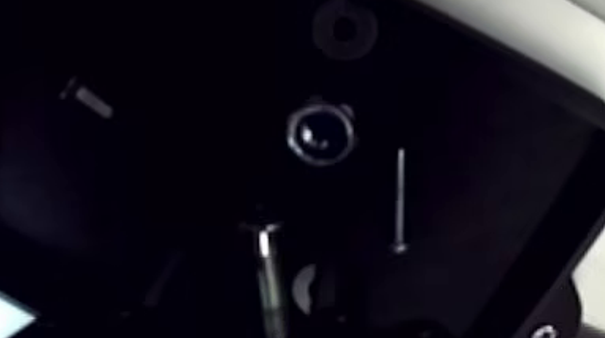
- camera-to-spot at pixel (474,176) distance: 6.7 inches.
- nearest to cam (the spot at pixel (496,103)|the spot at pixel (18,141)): The spot at pixel (496,103).
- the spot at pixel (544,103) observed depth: 6.2 inches.
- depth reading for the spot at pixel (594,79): 6.2 inches.
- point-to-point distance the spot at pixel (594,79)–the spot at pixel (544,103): 0.7 inches.
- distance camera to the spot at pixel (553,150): 6.4 inches.
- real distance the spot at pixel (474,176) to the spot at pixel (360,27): 2.1 inches.
